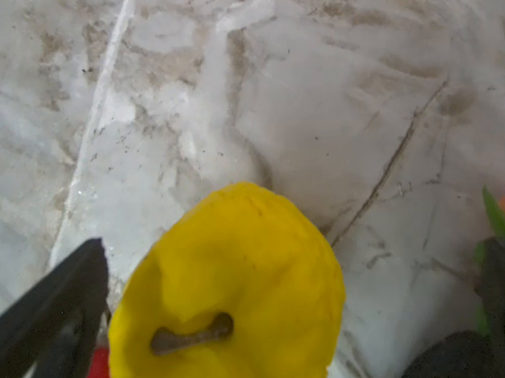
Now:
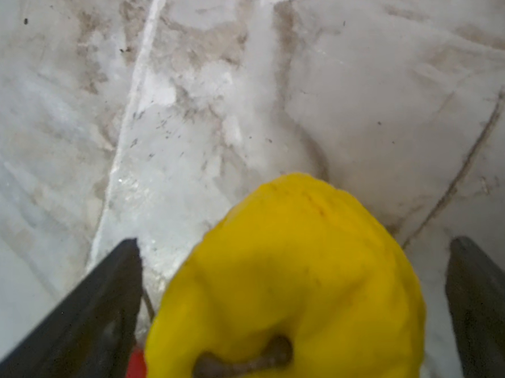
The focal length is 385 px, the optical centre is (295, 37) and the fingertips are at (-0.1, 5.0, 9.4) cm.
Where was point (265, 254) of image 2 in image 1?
[213, 247]
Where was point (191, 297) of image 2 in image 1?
[149, 284]
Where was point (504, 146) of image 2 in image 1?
[417, 156]
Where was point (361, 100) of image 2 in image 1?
[301, 118]
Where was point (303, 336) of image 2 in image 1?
[241, 312]
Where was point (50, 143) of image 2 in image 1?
[10, 158]
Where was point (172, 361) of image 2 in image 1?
[133, 336]
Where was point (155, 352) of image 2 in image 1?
[118, 331]
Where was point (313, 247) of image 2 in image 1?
[252, 240]
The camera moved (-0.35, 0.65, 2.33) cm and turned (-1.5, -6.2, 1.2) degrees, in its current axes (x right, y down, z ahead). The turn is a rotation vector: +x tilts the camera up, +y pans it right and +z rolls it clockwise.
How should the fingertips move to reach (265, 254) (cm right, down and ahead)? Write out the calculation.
In image 1: (213, 247)
Lens distortion: small
Without the rotation = (213, 247) rotated by (1.5, 6.2, -1.2) degrees = (261, 232)
Shift in y = 232 - 254 = -22 px
Pixels from centre = 232 - 37 = 195 px
Depth = (focal length × move down - pixels from centre × move ahead) / shift = (385 × 0.65 - 195 × 2.33) / (-22) = (250.25 - 454.35) / (-22) = -204.1 / (-22) = 9.3 cm
Right of the camera ≈ -0.7 cm
Down from the camera ≈ 4.9 cm
Offset = (right, down, depth) - fingertips = (-0.7, 4.9, 9.3) - (-0.1, 5.0, 9.4) = (-0.6, -0.1, -0.1) cm
Is that point where the fingertips would close? yes
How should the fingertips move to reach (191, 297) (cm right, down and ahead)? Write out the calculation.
In image 1: (149, 284)
Lens distortion: small, but non-square pixels can throw off triangulation
Estimated depth ≈ 8.4 cm
Right of the camera ≈ -2.3 cm
Down from the camera ≈ 5.4 cm
Offset = (right, down, depth) - fingertips = (-2.3, 5.4, 8.4) - (-0.1, 5.0, 9.4) = (-2.2, 0.4, -1.0) cm
Is that point where the fingertips would close? maybe
